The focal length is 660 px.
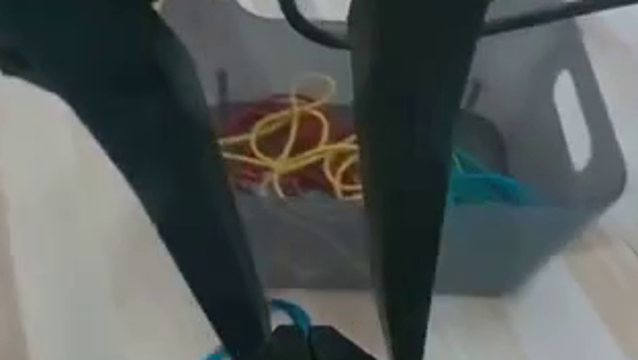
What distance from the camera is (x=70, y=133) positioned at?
37.2 cm

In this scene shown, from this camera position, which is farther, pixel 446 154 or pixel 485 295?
pixel 485 295

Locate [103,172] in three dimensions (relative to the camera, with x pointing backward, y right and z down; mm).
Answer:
(-356, -119, -4)

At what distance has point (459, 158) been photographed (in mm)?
378

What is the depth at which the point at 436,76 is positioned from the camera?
10.5 cm

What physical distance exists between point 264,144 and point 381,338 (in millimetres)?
122

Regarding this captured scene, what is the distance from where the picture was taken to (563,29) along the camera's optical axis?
1.112 feet

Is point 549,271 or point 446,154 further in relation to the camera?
point 549,271

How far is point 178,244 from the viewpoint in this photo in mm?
107

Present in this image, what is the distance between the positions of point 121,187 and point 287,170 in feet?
0.295

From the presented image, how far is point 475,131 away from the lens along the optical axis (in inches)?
15.55

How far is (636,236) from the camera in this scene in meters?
0.362

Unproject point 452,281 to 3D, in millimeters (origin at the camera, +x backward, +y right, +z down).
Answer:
(-316, 61, 48)

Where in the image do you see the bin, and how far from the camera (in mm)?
(516, 170), 378 mm

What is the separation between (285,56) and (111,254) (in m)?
0.146

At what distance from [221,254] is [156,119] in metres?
0.024

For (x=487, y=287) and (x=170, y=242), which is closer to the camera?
(x=170, y=242)

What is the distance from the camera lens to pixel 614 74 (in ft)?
1.435
